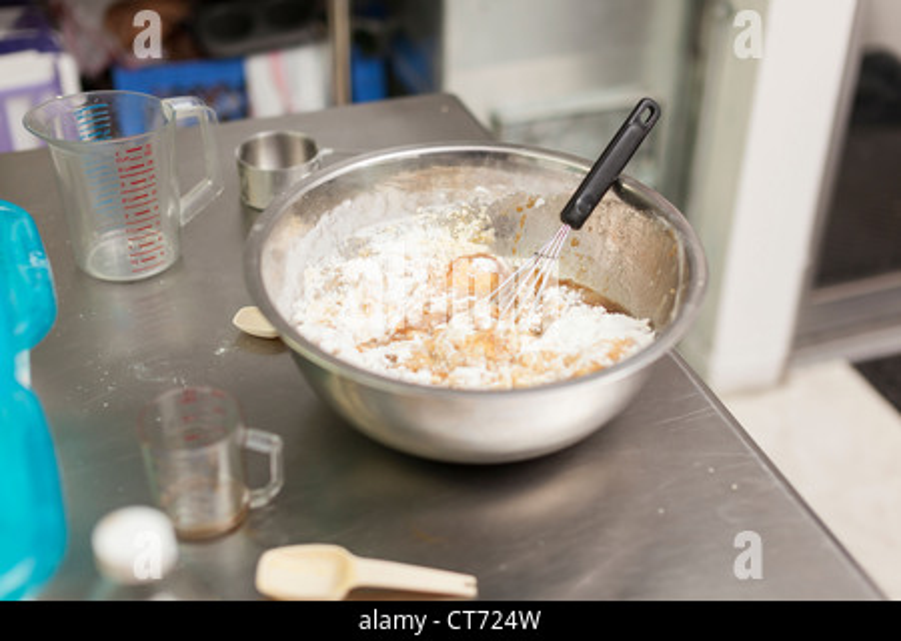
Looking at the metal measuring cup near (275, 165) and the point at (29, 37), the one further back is the point at (29, 37).
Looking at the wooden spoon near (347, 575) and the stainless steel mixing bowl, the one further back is the stainless steel mixing bowl.
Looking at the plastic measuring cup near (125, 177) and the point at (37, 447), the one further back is the plastic measuring cup near (125, 177).
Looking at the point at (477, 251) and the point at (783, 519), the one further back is the point at (477, 251).
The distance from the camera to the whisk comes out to 100.7 centimetres.
